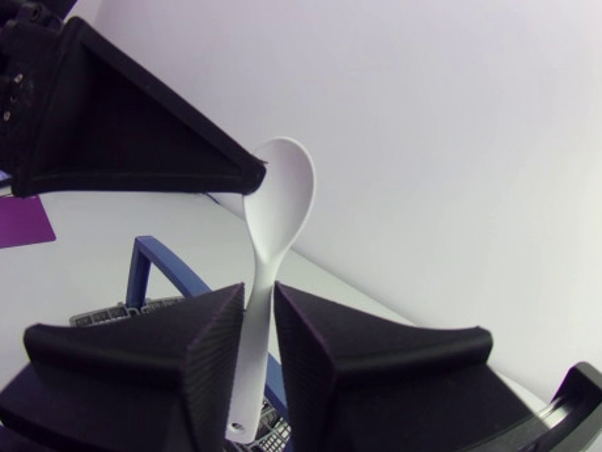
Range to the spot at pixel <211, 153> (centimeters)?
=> 9.2cm
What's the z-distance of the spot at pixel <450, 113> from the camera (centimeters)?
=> 58.3cm
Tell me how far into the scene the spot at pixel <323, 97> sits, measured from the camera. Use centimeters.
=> 73.5cm
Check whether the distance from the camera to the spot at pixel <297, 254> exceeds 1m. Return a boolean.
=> false
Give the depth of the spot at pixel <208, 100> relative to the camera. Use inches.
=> 37.3in
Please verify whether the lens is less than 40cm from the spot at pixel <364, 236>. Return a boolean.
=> false
